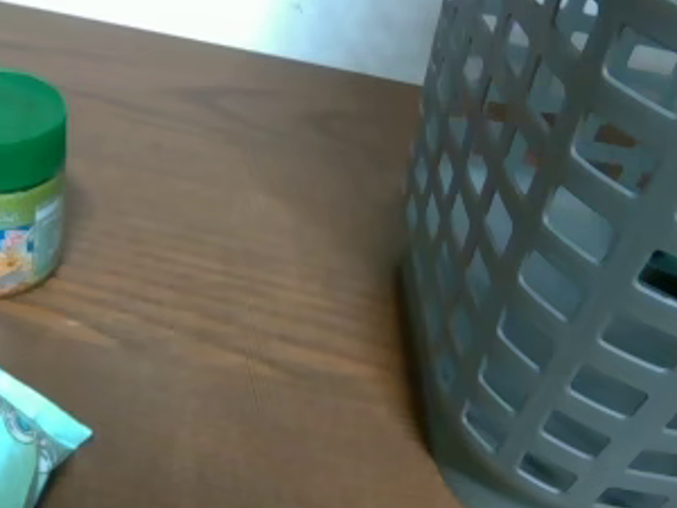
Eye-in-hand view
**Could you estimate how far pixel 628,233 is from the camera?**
193 millimeters

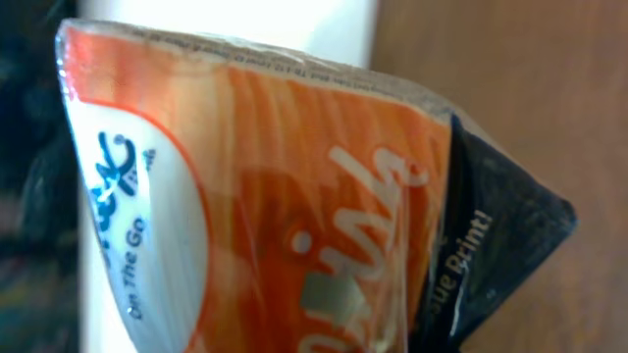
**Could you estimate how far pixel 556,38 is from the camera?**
348 millimeters

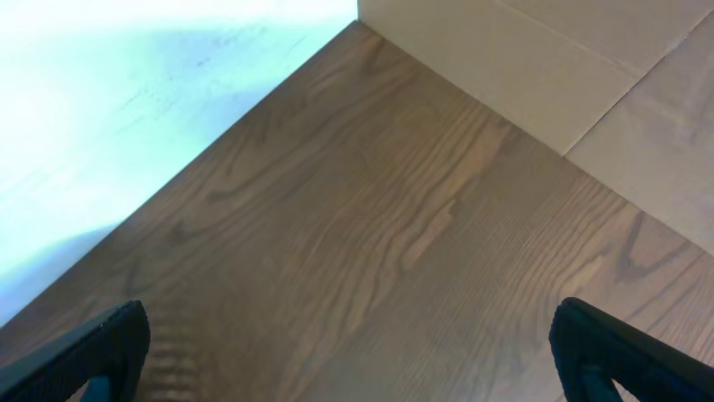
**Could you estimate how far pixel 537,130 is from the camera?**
516 millimeters

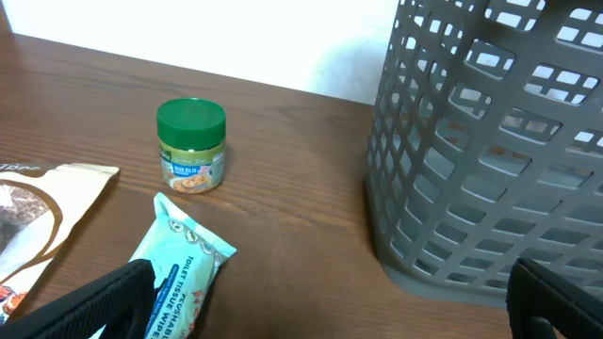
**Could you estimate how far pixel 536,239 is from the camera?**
205 millimeters

